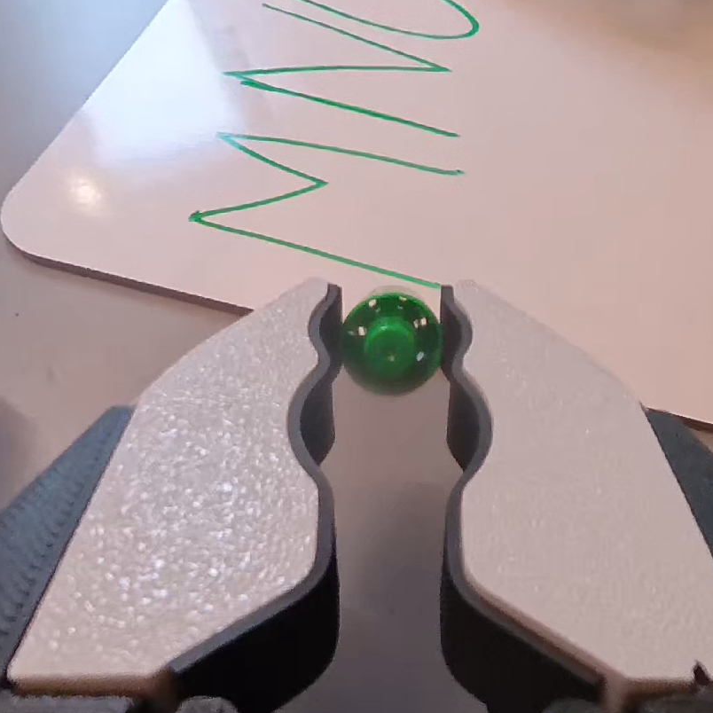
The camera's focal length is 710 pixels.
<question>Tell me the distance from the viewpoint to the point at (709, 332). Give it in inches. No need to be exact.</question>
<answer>8 in.</answer>
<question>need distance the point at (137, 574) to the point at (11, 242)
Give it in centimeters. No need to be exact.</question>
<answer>17 cm.</answer>
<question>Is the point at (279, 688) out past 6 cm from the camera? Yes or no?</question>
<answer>Yes.</answer>
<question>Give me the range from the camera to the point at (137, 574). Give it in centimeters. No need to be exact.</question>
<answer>7 cm.</answer>
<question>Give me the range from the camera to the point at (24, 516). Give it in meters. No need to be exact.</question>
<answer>0.08 m.</answer>
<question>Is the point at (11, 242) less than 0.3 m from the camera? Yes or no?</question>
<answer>Yes.</answer>
